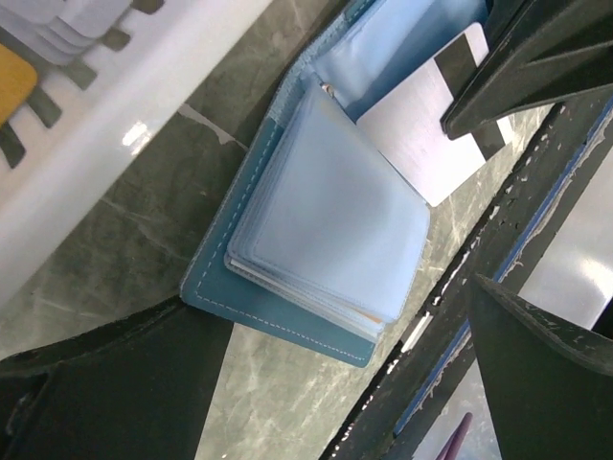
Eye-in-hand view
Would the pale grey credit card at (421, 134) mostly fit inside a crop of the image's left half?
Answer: no
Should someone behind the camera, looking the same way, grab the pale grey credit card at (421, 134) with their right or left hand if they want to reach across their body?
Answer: left
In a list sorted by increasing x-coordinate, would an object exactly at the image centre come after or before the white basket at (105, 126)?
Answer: after
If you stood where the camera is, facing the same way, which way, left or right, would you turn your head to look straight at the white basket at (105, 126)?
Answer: left
